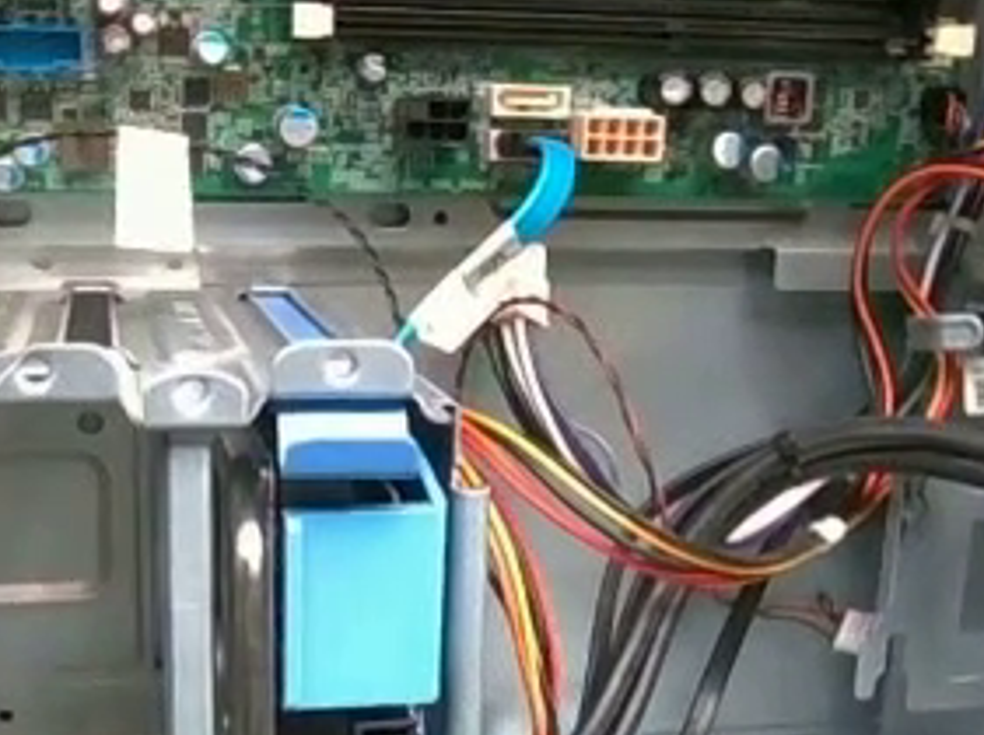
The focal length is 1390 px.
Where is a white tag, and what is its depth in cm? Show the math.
Pixel: (152, 159)
Edges: (155, 131), (155, 250)
Size in pixels = 250 − 131 = 119 px
Actual size ≈ 2.2 cm
Distance = focal length × actual size / size in pixels = 1390 × 2.2 / 119 = 25.7 cm
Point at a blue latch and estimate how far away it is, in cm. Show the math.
Pixel: (362, 495)
Edges: (361, 407), (366, 704)
Size in pixels = √((366 − 361)² + (704 − 407)²) = 297 px
Actual size ≈ 3.9 cm
Distance = focal length × actual size / size in pixels = 1390 × 3.9 / 297 = 18.3 cm
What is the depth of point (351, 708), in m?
0.184
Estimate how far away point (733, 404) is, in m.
0.345
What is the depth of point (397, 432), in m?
0.167
